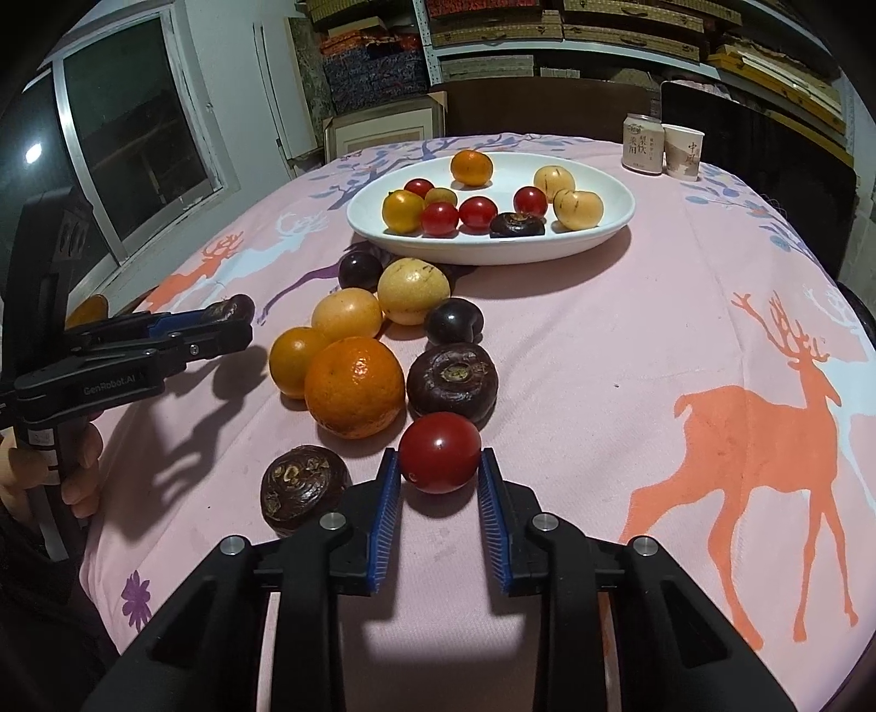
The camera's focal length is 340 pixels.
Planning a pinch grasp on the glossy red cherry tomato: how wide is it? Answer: 0.029 meters
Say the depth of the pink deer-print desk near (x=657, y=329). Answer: 0.168 meters
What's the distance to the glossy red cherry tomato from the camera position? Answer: 0.110 meters
